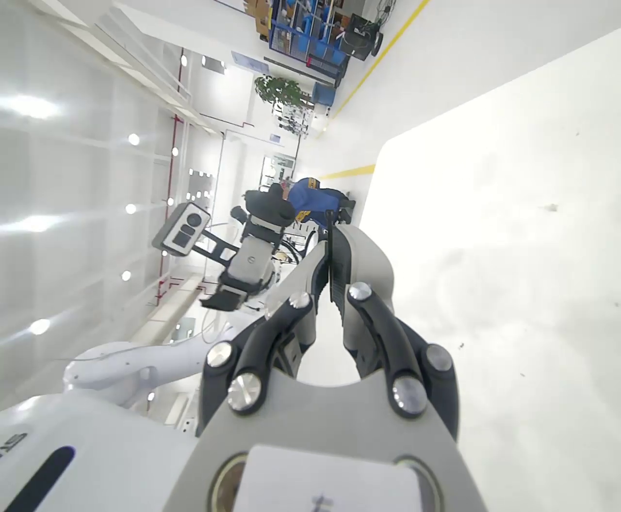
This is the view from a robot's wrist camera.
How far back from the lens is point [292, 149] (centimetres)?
Close to 681.0 centimetres.
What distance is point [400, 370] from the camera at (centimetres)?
Close to 6.2 centimetres.
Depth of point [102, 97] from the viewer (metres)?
Approximately 4.085 metres.
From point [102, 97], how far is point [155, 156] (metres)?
Around 1.611 metres, point to point.
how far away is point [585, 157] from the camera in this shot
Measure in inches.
It's roughly 8.6 inches from the lens.
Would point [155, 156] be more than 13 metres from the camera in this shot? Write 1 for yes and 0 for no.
0
